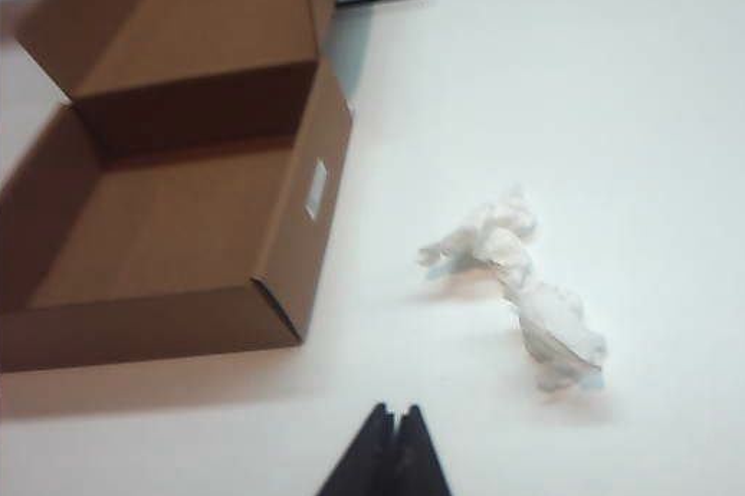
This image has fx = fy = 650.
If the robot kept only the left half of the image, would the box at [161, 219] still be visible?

yes

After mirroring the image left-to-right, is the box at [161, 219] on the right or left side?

right

